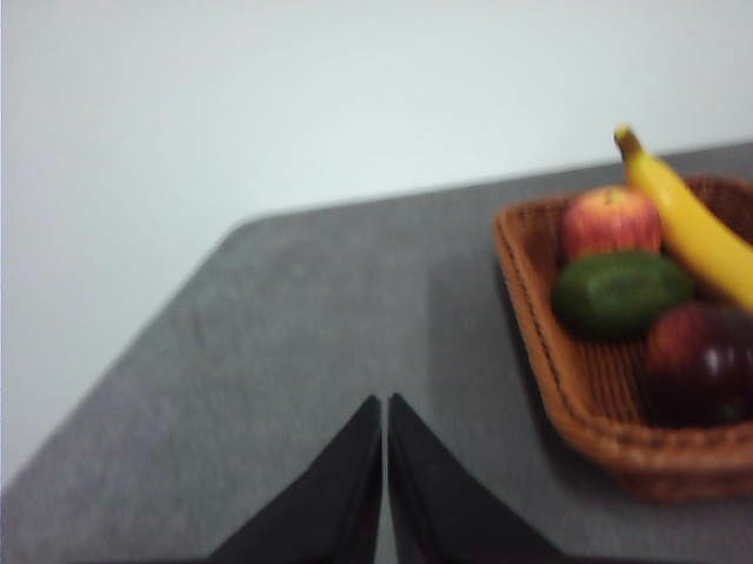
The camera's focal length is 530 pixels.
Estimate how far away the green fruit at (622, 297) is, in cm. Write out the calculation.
True span ≈ 5.3 cm
Endpoints: (622, 252), (622, 337)
Apparent span = 337 − 252 = 85 px
Distance = focal length × true span / apparent span = 530 × 5.3 / 85 = 33.0 cm
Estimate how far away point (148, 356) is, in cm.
44.8
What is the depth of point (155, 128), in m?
0.697
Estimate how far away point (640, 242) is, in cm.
36.0
